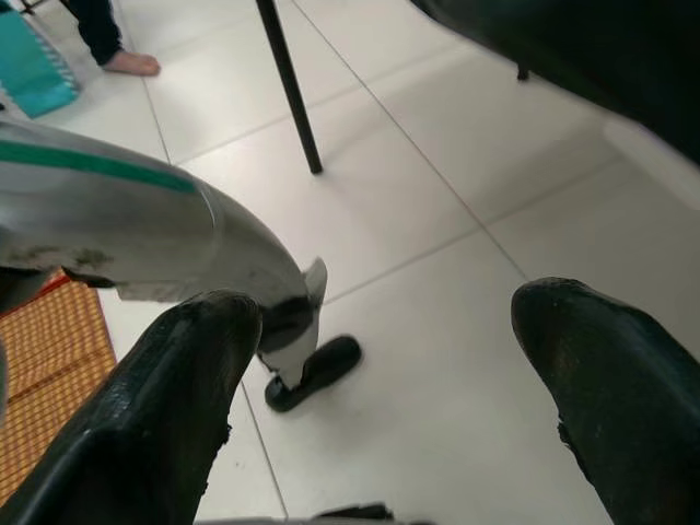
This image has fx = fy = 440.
From the look of it, pixel (637, 211) is 850 mm from the camera.
The distance between the lens and pixel (181, 321) is 75 mm.
Of pixel (209, 442) and pixel (494, 198), the shallower in depth is pixel (209, 442).
Checking pixel (31, 205) against pixel (53, 406), the one with less depth is pixel (31, 205).
From the lens, pixel (307, 506) is about 648 mm away.
The actual distance between pixel (31, 205) and pixel (494, 198) is close to 822 mm.
Taking depth into account, pixel (53, 406) and pixel (209, 442) are 950 mm apart.
